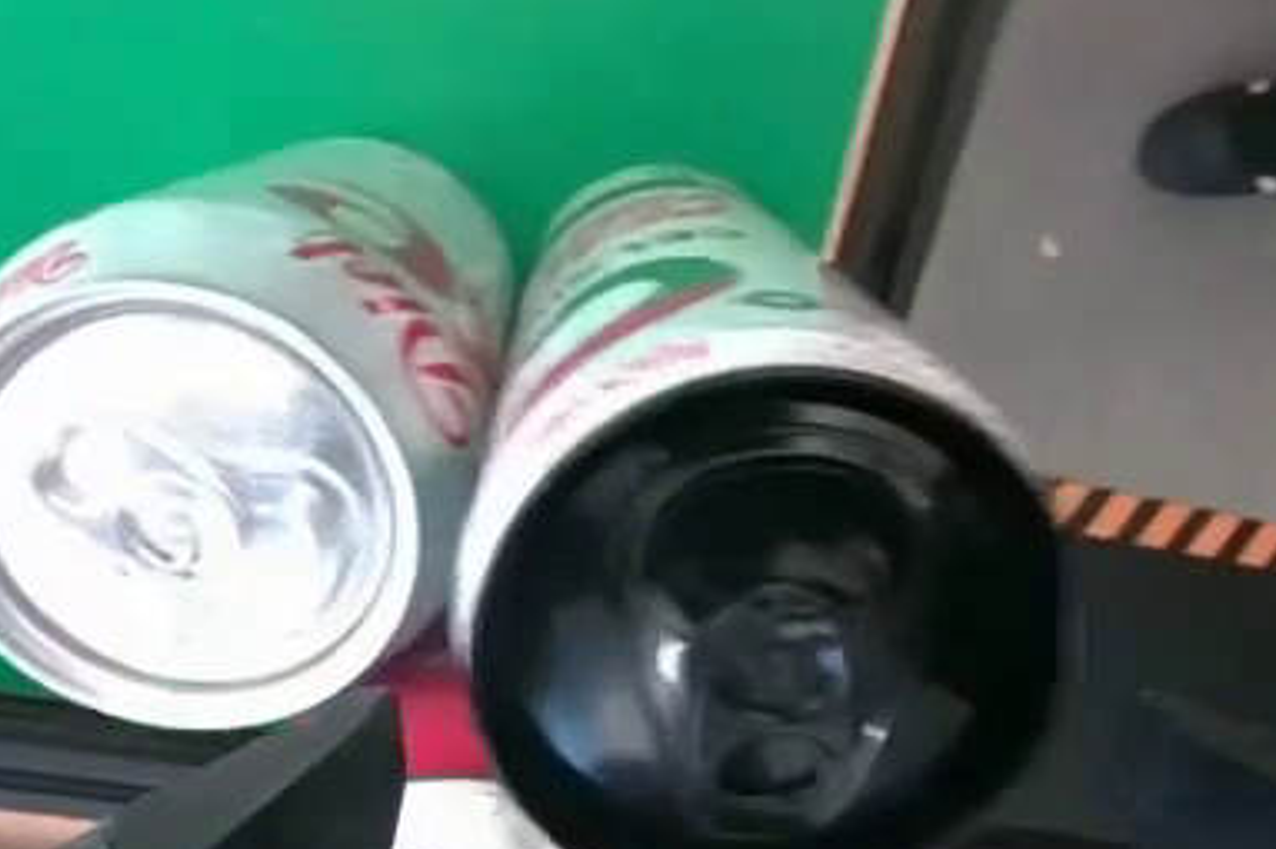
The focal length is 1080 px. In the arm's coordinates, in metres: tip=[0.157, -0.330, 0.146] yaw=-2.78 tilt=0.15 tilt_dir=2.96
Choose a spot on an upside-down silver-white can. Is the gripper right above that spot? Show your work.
Upside-down silver-white can: at (761, 620)
Going straight down, the gripper lands at: (765, 735)
Error right in the picture ~ -0.003 m
Error up in the picture ~ 0.019 m
Picture right, in the arm's axes = (cos(yaw), sin(yaw)) = (cos(-2.78), sin(-2.78)) = (-0.935, -0.354)
Picture up, in the arm's axes = (-sin(yaw), cos(yaw)) = (0.354, -0.935)
Move = error right * picture right + error up * picture up = -0.003 * (-0.935, -0.354) + 0.019 * (0.354, -0.935) = (0.010, -0.017) m
Goal = tip + move = (0.157, -0.330) + (0.010, -0.017) = (0.167, -0.347) m
Length of the move = sqrt(0.010**2 + (-0.017)**2) = 0.01972 m
Lined up (within 0.02 m)? 0.01972 < 0.02, so yes
